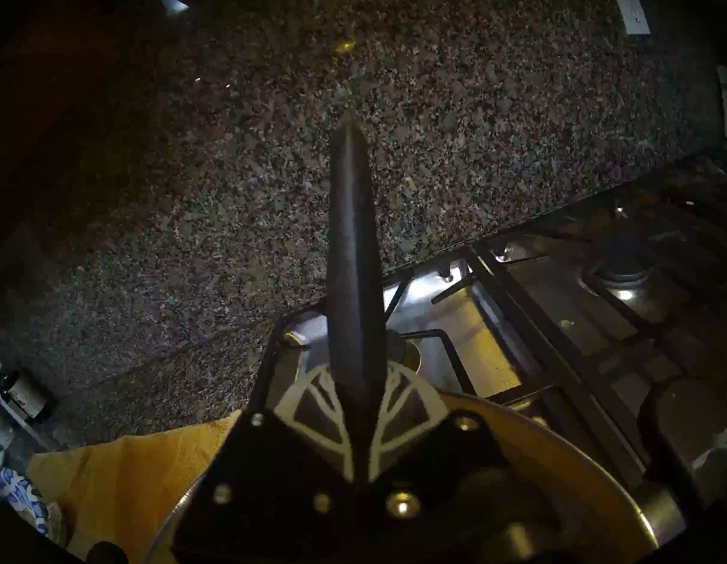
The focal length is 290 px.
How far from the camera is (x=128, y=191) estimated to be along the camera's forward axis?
0.388 m

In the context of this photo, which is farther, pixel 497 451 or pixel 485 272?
pixel 485 272

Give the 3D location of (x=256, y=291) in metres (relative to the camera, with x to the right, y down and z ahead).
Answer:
(-0.183, 0.016, 0.492)

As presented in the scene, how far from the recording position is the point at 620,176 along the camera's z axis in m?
0.439

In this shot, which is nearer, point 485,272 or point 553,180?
point 485,272

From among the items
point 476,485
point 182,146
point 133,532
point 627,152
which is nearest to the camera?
point 476,485

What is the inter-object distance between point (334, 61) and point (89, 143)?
37.4 cm

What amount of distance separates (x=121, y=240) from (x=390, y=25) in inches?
19.90

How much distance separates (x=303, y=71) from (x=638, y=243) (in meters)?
0.451

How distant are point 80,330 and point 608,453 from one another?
816 mm

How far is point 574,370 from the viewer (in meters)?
0.208

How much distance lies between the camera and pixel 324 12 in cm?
30.6

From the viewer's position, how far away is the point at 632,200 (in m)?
0.368

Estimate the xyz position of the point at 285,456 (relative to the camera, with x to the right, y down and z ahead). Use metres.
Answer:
(-0.019, 0.042, 0.067)

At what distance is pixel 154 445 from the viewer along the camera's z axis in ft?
1.136

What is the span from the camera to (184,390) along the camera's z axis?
1.444 ft

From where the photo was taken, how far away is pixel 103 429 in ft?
1.401
